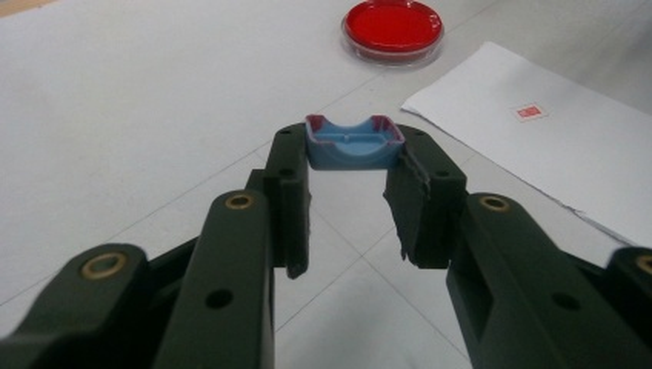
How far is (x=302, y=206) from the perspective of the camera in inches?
3.19

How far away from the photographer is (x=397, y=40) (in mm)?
248

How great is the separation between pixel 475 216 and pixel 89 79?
0.924 ft

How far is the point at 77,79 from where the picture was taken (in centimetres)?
24.5

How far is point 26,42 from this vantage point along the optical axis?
275mm

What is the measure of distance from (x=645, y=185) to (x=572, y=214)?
0.166 ft

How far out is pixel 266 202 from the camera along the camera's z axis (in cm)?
7.8

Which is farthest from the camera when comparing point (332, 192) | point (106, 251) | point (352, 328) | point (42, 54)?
point (42, 54)

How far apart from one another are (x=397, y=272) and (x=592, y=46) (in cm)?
25.6

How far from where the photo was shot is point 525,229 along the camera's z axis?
0.067m

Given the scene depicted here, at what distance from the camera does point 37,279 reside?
6.01 inches

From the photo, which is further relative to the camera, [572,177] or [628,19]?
[628,19]

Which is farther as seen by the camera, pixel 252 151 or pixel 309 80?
pixel 309 80

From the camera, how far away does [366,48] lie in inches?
9.59

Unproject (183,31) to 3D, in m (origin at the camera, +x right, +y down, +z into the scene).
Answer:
(-0.120, -0.130, 0.283)

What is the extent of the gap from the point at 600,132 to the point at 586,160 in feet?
0.097

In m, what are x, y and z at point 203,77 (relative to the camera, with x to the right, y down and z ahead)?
(-0.089, -0.078, 0.244)
